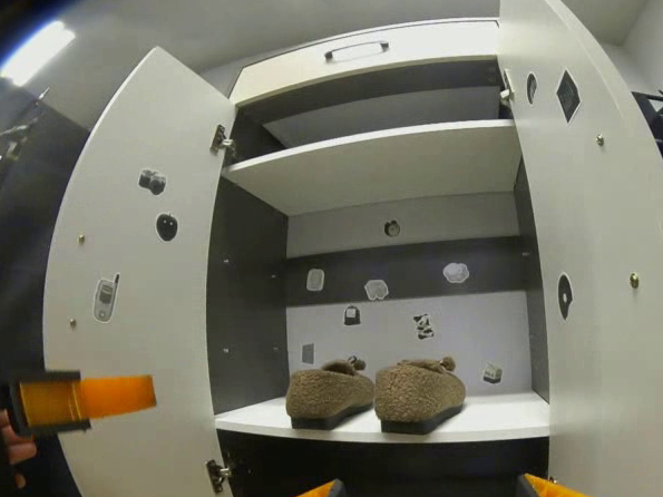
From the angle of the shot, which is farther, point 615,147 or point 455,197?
point 455,197

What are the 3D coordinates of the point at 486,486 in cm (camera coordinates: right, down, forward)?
(24.5, 46.1, 43.6)

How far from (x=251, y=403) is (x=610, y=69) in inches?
26.94

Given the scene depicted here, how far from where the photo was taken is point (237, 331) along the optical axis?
23.13 inches

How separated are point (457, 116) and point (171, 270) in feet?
1.981

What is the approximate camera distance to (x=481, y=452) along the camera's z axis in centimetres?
50.8

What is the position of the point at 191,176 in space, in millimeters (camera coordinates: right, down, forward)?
(-217, -130, 504)

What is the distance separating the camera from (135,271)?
0.390 m

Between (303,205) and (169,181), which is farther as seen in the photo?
(303,205)

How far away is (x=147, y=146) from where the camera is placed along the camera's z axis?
16.38 inches

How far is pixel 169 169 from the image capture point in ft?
1.511

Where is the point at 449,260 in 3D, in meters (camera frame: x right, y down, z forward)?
(0.239, 0.024, 0.695)

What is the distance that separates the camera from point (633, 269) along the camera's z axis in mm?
128

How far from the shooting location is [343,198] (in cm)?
73.0

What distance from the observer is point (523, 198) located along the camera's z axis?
550 millimetres

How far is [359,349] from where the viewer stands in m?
0.714

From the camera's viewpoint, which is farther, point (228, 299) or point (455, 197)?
point (455, 197)

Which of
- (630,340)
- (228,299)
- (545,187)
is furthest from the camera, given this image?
(228,299)

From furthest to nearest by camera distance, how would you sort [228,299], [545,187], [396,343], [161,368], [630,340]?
[396,343] > [228,299] > [161,368] > [545,187] > [630,340]

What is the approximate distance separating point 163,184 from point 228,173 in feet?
0.530

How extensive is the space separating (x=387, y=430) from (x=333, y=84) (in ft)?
2.025

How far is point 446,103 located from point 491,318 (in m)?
0.495

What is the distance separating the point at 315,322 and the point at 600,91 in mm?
707
